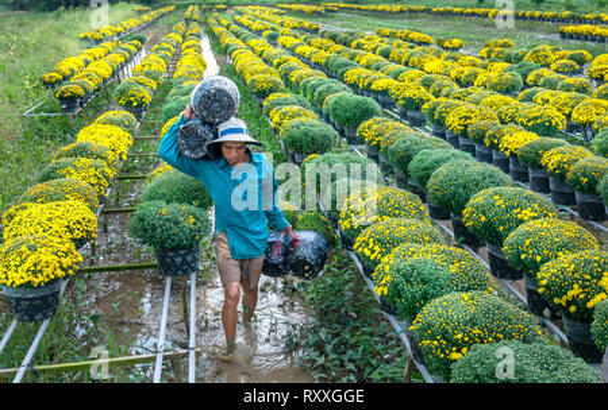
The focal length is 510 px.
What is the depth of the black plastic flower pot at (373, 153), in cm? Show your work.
Edges: (366, 148), (379, 161)
Real size: about 33.7 cm
Size in the image = sqrt((379 - 366)^2 + (161 - 148)^2) = 18 px
Distance = focal length * real size / size in the image = 510 * 33.7 / 18 = 954.8 cm
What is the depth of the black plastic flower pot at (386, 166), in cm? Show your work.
Edges: (379, 154), (390, 174)
Real size: about 40.5 cm
Size in the image = sqrt((390 - 379)^2 + (174 - 154)^2) = 23 px
Distance = focal length * real size / size in the image = 510 * 40.5 / 23 = 898.0 cm
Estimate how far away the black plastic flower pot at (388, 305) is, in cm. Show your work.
Edges: (381, 296), (395, 315)
Real size: about 21.2 cm
Size in the image = sqrt((395 - 381)^2 + (315 - 296)^2) = 24 px
Distance = focal length * real size / size in the image = 510 * 21.2 / 24 = 450.5 cm
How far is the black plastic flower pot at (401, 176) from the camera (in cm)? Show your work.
Edges: (396, 167), (400, 188)
Real size: about 33.5 cm
Size in the image = sqrt((400 - 396)^2 + (188 - 167)^2) = 21 px
Distance = focal length * real size / size in the image = 510 * 33.5 / 21 = 813.6 cm
